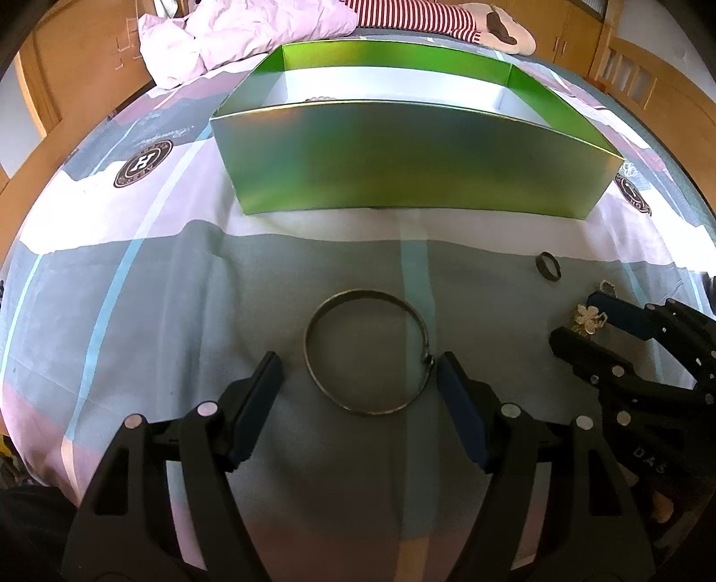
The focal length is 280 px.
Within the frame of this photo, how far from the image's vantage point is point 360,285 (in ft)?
0.459

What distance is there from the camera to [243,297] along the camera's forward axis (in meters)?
0.135

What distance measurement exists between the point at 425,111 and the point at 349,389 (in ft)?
0.435

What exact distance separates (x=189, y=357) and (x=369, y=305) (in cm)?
9.5

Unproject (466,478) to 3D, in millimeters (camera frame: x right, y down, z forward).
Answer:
(48, 85, 92)

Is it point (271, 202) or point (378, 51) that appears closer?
point (271, 202)

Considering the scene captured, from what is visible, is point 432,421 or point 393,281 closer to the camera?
point 432,421

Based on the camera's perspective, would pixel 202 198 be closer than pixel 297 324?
No

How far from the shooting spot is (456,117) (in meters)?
0.111

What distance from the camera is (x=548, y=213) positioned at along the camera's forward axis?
0.170 metres

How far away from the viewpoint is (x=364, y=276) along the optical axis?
5.62 inches

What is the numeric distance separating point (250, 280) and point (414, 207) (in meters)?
0.109

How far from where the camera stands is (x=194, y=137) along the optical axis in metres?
0.228

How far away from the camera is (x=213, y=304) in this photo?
0.129 meters

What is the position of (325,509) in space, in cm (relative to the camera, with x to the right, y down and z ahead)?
(-1.3, 9.4, 8.6)

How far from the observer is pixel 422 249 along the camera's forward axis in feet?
0.500

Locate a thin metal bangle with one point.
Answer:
(363, 293)

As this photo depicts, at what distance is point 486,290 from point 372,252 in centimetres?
6.7
